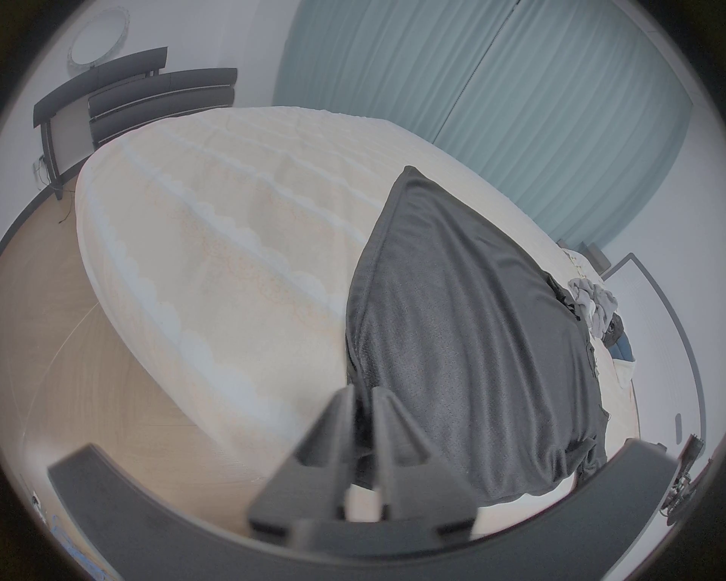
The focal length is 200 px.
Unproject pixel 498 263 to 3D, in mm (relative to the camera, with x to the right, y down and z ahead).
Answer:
(205, -40, 256)

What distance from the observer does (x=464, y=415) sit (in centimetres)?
10.7

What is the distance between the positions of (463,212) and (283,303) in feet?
1.111

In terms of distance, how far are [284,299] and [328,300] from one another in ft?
0.092

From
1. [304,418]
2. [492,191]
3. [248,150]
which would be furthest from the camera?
[492,191]

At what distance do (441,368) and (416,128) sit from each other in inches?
66.66

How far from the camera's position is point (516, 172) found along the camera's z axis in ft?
3.466

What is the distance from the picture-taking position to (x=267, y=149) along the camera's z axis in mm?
219

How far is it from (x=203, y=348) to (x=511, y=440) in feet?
0.715

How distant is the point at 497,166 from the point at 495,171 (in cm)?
3.5

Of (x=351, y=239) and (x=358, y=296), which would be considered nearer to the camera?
(x=358, y=296)

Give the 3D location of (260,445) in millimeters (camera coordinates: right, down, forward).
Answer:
(-50, 76, 73)

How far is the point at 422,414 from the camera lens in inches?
3.91

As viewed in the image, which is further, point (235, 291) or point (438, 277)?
point (438, 277)

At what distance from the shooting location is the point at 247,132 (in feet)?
0.778

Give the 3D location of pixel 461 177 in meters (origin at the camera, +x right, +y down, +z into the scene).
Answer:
(0.345, -0.391, 0.580)

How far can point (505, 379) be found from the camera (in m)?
0.137

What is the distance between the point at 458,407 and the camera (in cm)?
10.9

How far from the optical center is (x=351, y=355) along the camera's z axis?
11.0 centimetres

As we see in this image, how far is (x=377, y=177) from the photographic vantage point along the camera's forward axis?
0.270 m

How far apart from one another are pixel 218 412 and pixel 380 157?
1.437ft

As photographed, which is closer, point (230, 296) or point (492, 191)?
point (230, 296)

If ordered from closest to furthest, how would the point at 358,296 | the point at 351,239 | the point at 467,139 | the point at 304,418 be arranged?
1. the point at 304,418
2. the point at 358,296
3. the point at 351,239
4. the point at 467,139
